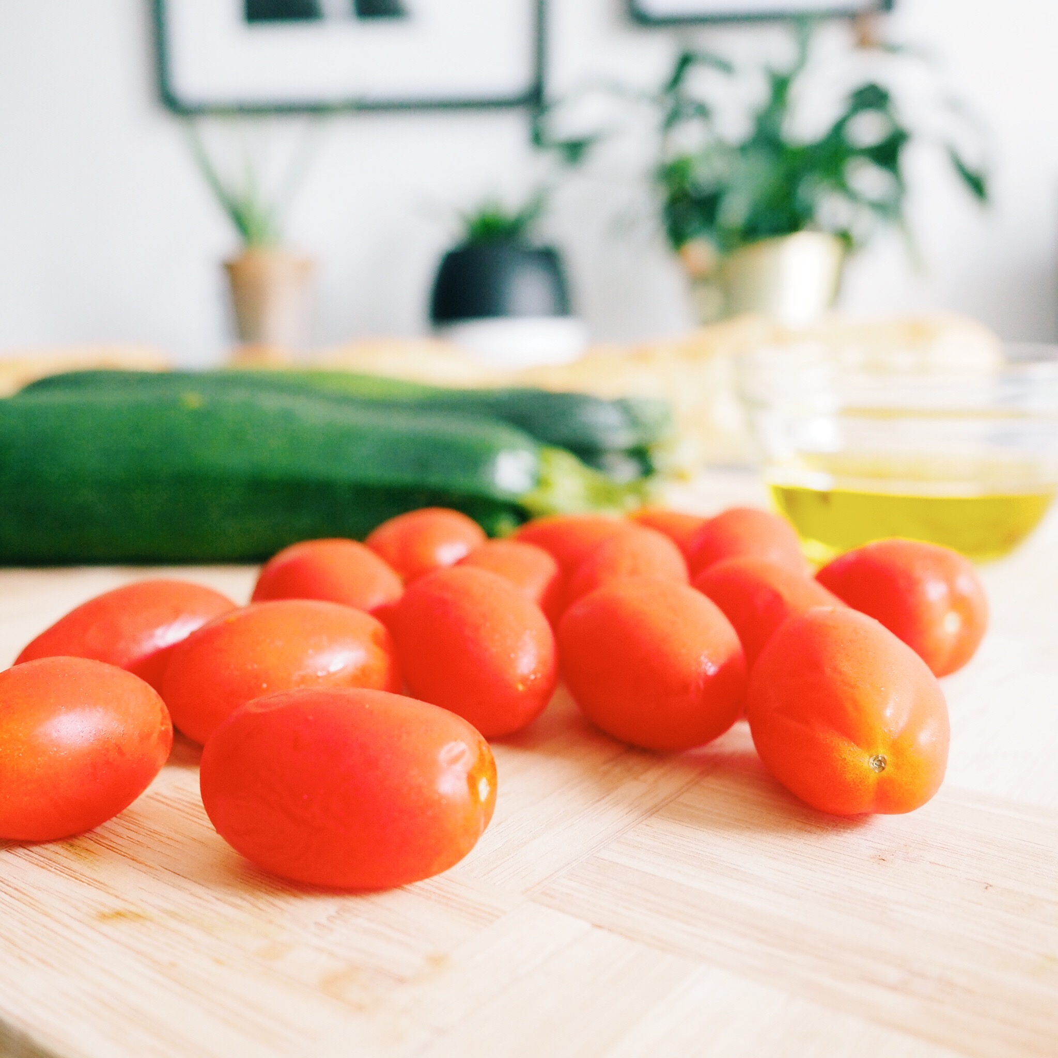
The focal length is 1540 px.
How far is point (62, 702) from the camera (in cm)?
66.5
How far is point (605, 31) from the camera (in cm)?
155.7
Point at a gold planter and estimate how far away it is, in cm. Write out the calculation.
Position in the image: (776, 279)
Edge pixels: (695, 299), (843, 261)
Size in the image = sqrt((843 - 695)**2 + (299 - 261)**2) = 153 px
Physical size ~ 13.7 cm
Depth = focal length * physical size / size in the image = 1540 * 13.7 / 153 = 137.9 cm
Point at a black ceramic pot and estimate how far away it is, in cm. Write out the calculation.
Position in the image: (498, 283)
Edge pixels: (434, 288), (565, 278)
Size in the image = sqrt((565 - 434)**2 + (288 - 278)**2) = 131 px
Physical size ~ 12.5 cm
Depth = focal length * physical size / size in the image = 1540 * 12.5 / 131 = 146.9 cm
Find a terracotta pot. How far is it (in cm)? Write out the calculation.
Position in the image: (272, 297)
Edge pixels: (259, 248), (283, 348)
Size in the image = sqrt((283 - 259)**2 + (348 - 248)**2) = 103 px
Physical size ~ 10.4 cm
Depth = focal length * physical size / size in the image = 1540 * 10.4 / 103 = 155.5 cm
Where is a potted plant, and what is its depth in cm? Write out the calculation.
Position in the image: (772, 166)
Edge pixels: (537, 138), (975, 138)
Size in the image = 975 - 537 = 438 px
Physical size ~ 40.4 cm
Depth = focal length * physical size / size in the image = 1540 * 40.4 / 438 = 142.0 cm
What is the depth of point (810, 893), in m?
0.654
